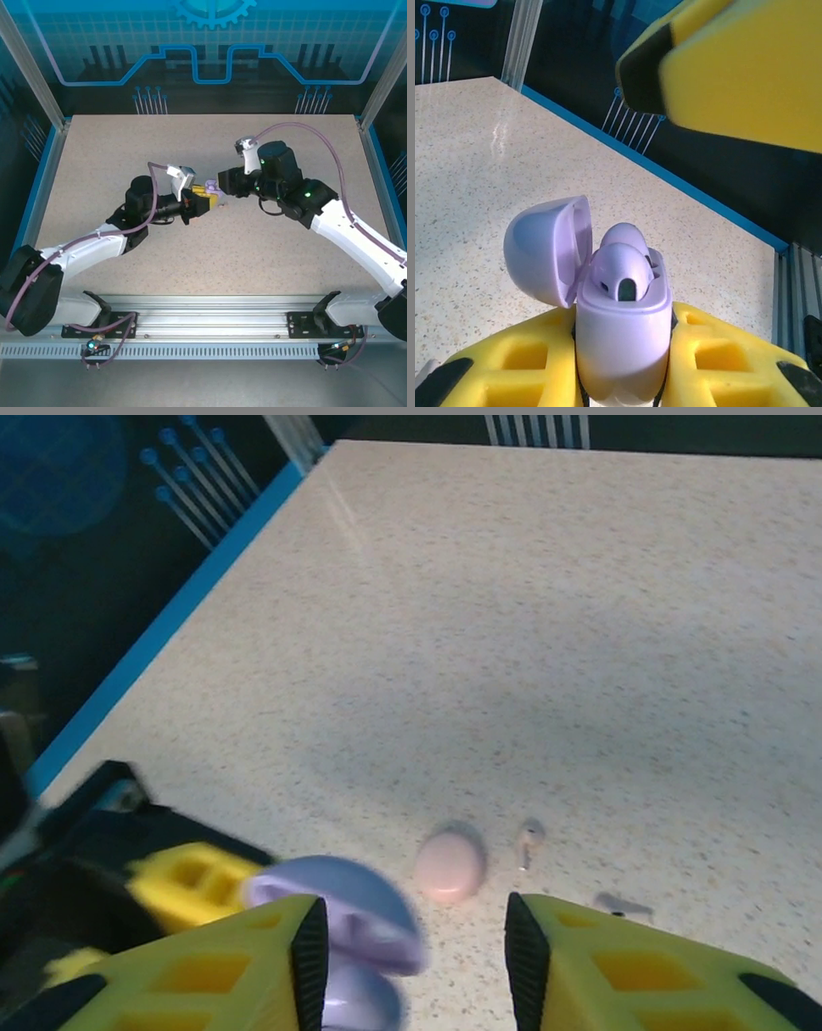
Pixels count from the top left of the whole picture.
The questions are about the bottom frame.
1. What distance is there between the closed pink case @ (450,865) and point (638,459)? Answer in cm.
43.6 cm
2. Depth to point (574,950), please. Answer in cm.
6.7 cm
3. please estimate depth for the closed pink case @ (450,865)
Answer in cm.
35.8 cm
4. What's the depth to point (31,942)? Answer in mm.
129 mm
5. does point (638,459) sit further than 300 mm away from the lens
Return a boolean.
true
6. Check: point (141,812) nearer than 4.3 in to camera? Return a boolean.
false
